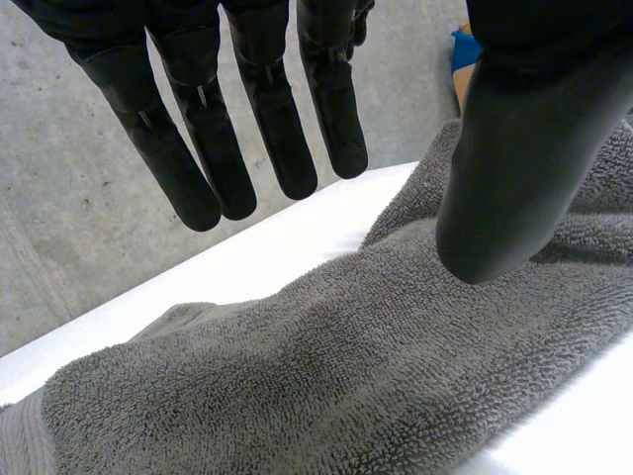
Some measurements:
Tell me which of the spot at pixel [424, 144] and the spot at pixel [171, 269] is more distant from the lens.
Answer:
the spot at pixel [424, 144]
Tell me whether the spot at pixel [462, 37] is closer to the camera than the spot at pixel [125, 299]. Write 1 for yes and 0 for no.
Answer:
0
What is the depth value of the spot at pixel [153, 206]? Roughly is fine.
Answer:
approx. 652 mm
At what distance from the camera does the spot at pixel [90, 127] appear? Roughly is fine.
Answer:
approx. 590 mm
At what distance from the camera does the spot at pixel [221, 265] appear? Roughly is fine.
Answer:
approx. 576 mm
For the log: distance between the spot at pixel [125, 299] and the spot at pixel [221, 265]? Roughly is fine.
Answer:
approx. 156 mm
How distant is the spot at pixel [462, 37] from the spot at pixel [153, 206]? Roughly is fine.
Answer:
approx. 1065 mm
